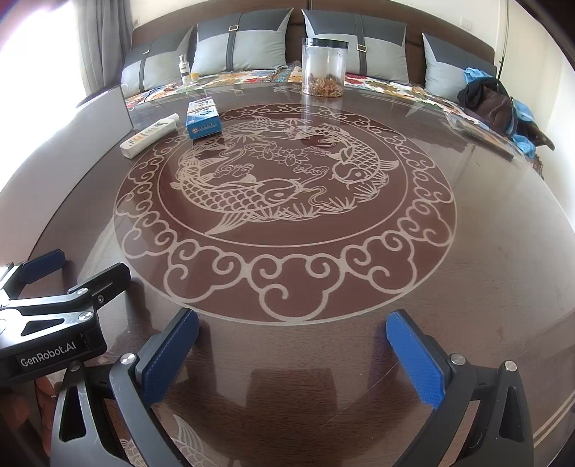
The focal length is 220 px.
Query: So how far away from us is point (233, 155) in this picture? Measure in centimeters. Digits only.
Result: 21.8
Query: Say the depth of point (267, 114). Measure in centimeters. Digits only.
Result: 29.3
Query: Say the depth of point (474, 254). Measure in centimeters. Digits only.
Result: 13.5
